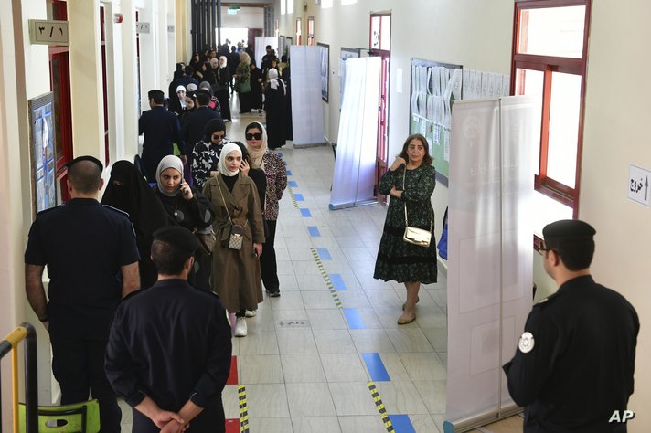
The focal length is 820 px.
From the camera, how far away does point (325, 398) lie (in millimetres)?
5953

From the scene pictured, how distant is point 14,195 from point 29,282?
0.51 m

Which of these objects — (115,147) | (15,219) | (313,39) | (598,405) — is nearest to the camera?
(598,405)

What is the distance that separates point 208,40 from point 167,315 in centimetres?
2812

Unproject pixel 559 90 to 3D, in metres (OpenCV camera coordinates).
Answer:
(1.78, -0.96, 6.25)

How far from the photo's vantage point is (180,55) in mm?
26500

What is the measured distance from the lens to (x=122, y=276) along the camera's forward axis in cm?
462

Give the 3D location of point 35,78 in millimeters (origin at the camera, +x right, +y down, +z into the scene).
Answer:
(-1837, -877, 5195)

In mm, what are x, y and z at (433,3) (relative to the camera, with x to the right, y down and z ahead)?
(1273, -2509, 9648)

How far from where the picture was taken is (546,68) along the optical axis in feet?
20.3

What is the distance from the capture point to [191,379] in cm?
357

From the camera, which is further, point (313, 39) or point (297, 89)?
point (313, 39)

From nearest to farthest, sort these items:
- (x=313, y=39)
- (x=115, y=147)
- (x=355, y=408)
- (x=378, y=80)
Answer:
(x=355, y=408), (x=115, y=147), (x=378, y=80), (x=313, y=39)

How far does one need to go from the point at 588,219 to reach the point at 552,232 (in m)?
2.26

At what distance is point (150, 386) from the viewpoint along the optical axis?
3.57 metres

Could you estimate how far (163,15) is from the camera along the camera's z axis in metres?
19.2

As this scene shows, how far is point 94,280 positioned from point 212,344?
1.24m

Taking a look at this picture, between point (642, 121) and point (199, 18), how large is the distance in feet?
87.5

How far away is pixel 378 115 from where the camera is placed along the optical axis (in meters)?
12.3

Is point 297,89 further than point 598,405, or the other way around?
point 297,89

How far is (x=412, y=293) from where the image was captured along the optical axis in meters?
7.48

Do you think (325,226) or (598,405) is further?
(325,226)

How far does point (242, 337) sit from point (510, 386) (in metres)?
4.12
